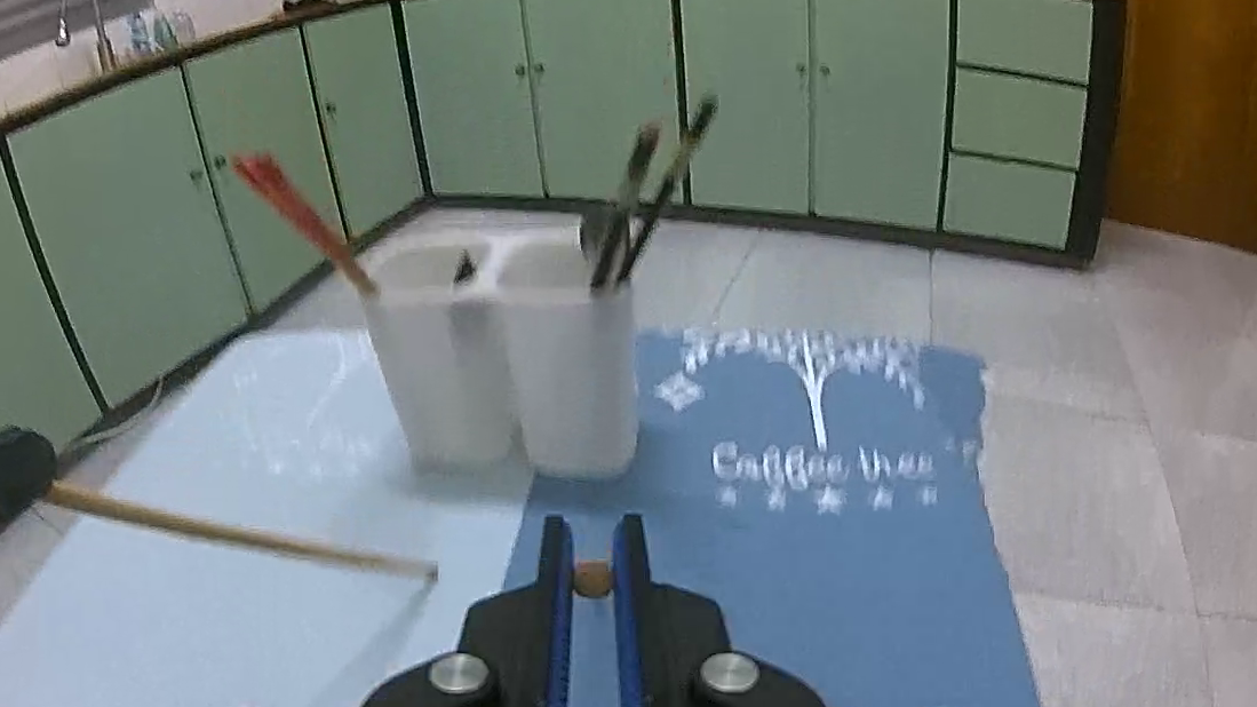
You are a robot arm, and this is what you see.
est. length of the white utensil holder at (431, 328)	13.5 cm
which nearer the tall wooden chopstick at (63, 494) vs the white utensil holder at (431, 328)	the tall wooden chopstick
